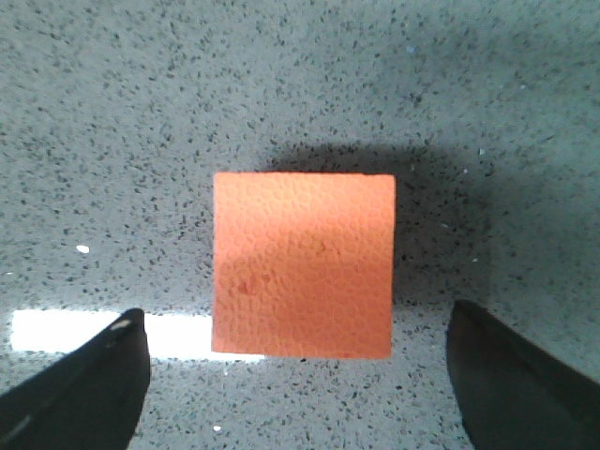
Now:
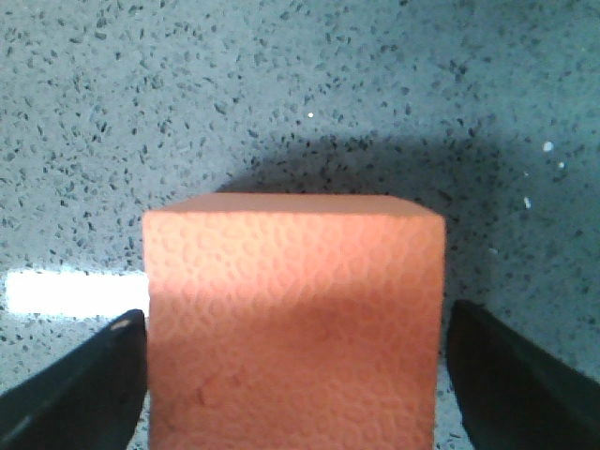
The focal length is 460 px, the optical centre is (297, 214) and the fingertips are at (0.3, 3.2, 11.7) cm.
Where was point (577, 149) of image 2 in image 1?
[501, 153]
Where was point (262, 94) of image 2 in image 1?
[280, 115]
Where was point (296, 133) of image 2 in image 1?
[304, 142]
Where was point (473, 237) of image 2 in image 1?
[430, 215]
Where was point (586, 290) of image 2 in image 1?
[514, 254]
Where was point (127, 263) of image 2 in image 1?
[180, 234]
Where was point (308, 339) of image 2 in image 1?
[313, 251]
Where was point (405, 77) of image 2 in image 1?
[379, 104]
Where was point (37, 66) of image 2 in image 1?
[124, 95]
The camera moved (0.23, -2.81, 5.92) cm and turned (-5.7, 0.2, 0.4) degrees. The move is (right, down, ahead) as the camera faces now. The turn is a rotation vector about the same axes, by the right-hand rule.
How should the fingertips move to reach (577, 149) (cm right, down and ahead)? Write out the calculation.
Match in image 1: (501, 153)
Lens distortion: small
Corrected for the turn = (501, 153) rotated by (5.7, -0.2, -0.4) degrees = (502, 104)
Disparity in x = 502 - 577 = -75 px
Pixels from centre = 502 - 297 = 205 px
Depth = (focal length * move right - pixels from centre * move ahead) / disparity = (460 * 0.23 - 205 * 5.92) / (-75) = (105.8 - 1213.6) / (-75) = -1107.8 / (-75) = 14.8 cm
Right of the camera ≈ 8.9 cm
Down from the camera ≈ -2.0 cm
From the fingertips = (right, down, depth) - fingertips = (8.9, -2.0, 14.8) - (0.3, 3.2, 11.7) = (8.6, -5.2, 3.1) cm
Between the fingers? no
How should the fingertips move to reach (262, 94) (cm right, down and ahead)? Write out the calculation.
Match in image 1: (280, 115)
Lens distortion: small
Corrected for the turn = (280, 115) rotated by (5.7, -0.2, -0.4) degrees = (277, 66)
Disparity in y = 66 - 94 = -28 px
Pixels from centre = 66 - 214 = -148 px
Depth = (focal length * move down - pixels from centre * move ahead) / disparity = (460 * (-2.81) - (-148) * 5.92) / (-28) = (-1292.6 - (-876.16)) / (-28) = -416.44 / (-28) = 14.9 cm
Right of the camera = (x - centre x) * depth / focal length = (262 - 297) * 14.9 / 460 = -1.1 cm
Down from the camera = (y - centre y) * depth / focal length = (94 - 214) * 14.9 / 460 = -3.9 cm
From the fingertips = (right, down, depth) - fingertips = (-1.1, -3.9, 14.9) - (0.3, 3.2, 11.7) = (-1.4, -7.1, 3.2) cm
Between the fingers? no
